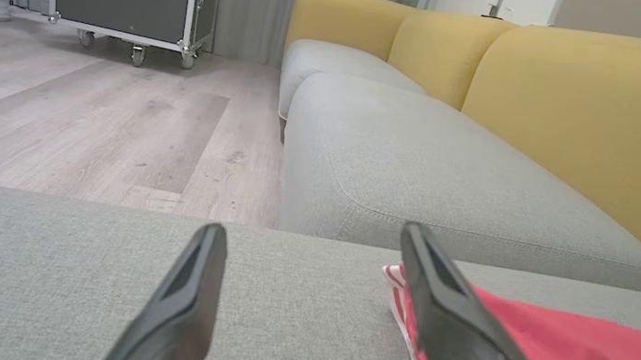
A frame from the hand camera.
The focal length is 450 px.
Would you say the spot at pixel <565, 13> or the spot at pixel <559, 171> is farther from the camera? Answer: spot at pixel <565, 13>
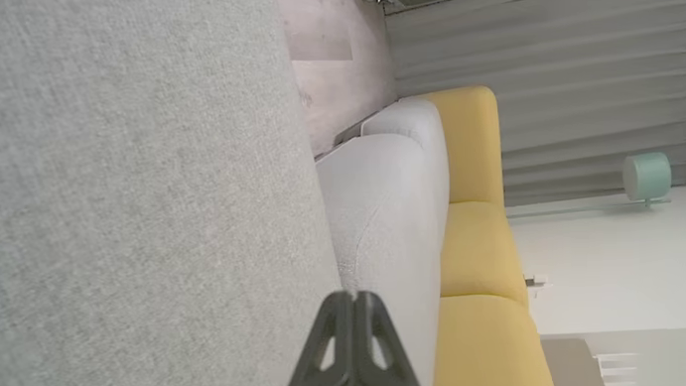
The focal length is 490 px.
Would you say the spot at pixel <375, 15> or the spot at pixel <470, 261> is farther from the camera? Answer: spot at pixel <375, 15>
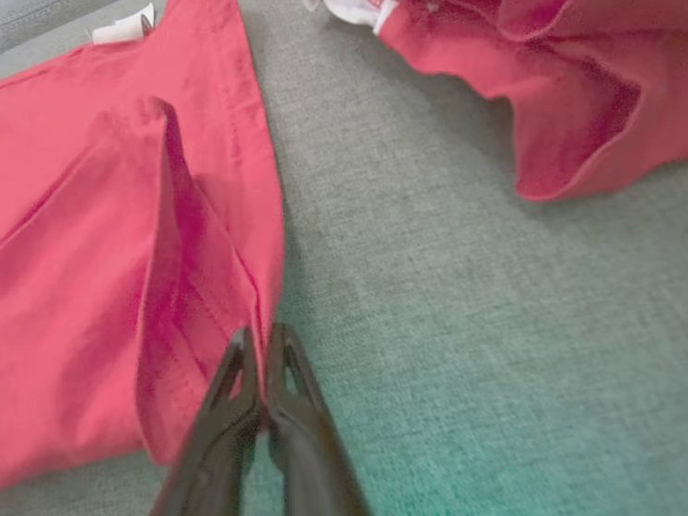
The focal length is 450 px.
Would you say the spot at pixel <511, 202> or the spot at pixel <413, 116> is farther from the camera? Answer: spot at pixel <413, 116>
